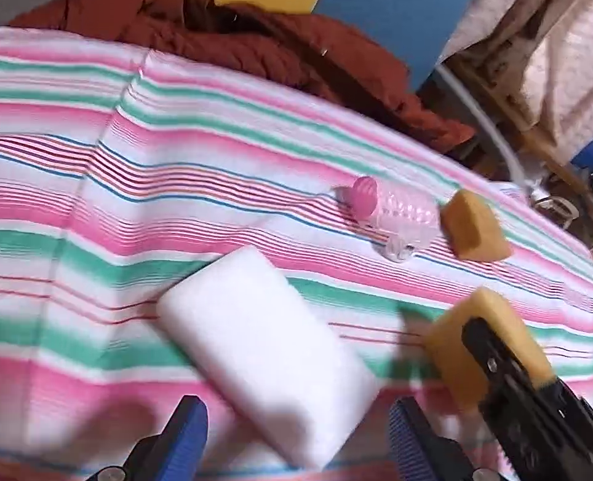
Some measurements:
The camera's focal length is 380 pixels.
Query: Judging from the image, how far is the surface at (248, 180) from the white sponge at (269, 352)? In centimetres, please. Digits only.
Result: 12.7
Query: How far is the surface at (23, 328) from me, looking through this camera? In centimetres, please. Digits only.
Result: 12.3
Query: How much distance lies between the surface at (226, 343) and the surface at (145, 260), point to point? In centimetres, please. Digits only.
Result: 6.5
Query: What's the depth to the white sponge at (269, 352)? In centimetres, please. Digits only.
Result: 15.1
